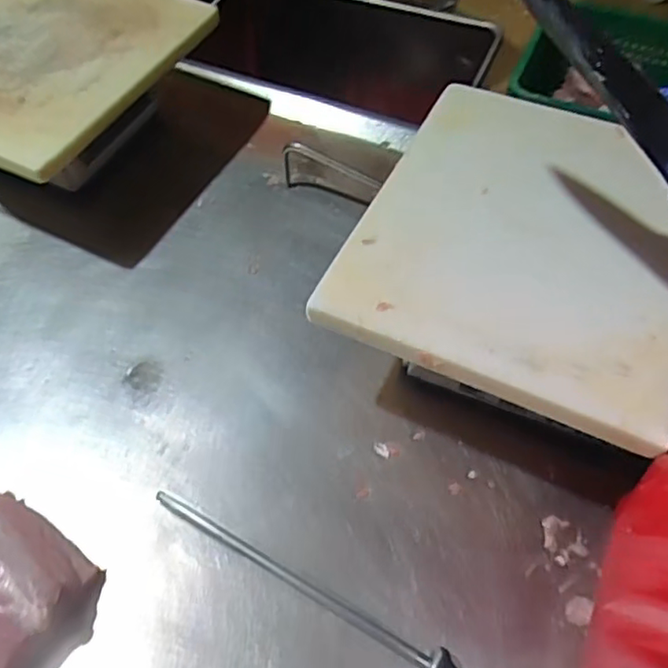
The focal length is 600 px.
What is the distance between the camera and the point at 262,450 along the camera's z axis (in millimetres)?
639

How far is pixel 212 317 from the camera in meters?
0.743

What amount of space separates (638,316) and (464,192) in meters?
0.197

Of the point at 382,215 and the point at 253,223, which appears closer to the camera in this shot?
the point at 382,215

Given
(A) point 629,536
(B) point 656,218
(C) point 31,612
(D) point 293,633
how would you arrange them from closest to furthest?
(A) point 629,536 → (C) point 31,612 → (D) point 293,633 → (B) point 656,218

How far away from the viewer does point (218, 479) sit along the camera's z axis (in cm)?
61.6

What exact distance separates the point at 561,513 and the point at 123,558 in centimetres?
43.9

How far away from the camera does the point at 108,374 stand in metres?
0.682

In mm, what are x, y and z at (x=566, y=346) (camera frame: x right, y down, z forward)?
(189, 11, 519)

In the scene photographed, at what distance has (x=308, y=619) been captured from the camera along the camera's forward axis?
0.553m

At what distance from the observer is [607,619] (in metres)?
0.394

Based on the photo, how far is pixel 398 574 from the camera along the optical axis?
0.580 metres

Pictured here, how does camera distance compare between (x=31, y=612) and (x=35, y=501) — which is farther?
(x=35, y=501)

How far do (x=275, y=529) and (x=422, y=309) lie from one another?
261 mm

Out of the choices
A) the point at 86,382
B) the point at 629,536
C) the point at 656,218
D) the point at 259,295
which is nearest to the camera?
the point at 629,536

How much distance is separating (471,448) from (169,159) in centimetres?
69.9

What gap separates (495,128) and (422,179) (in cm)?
12.6

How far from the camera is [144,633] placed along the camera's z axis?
0.538 m

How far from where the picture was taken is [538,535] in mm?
617

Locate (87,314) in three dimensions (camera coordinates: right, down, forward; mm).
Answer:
(-311, -24, 727)

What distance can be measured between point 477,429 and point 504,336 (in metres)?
0.186

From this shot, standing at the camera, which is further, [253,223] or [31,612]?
[253,223]

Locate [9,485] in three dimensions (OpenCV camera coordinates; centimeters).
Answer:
(-34.4, 16.1, 60.1)
